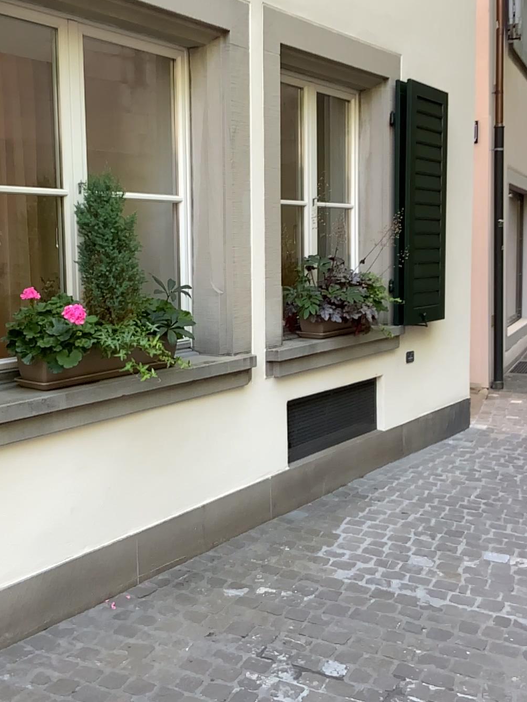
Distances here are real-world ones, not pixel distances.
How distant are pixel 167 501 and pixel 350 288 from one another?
1.87 m

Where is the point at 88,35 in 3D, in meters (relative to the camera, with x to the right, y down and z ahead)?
(-0.72, -1.31, 3.45)

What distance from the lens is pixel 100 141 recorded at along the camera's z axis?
419cm

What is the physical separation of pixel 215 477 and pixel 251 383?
51 centimetres

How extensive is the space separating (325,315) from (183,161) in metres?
1.27

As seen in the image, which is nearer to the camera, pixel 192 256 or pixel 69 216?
pixel 69 216

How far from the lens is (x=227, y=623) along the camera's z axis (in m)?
3.20

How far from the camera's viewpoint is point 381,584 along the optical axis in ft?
11.8

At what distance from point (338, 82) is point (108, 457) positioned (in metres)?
2.76

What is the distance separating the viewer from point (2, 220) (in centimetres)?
427

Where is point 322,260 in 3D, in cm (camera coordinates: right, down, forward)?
(35, -54, 499)

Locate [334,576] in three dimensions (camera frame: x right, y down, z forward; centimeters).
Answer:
(30, 97, 367)

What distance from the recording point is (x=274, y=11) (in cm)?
417

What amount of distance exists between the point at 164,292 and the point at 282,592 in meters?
1.40

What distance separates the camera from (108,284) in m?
3.40

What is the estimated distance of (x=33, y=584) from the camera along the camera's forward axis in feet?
10.2

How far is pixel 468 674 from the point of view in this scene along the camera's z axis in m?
2.93

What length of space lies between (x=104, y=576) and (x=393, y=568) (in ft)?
4.16

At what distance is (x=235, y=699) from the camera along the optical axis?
8.86 ft
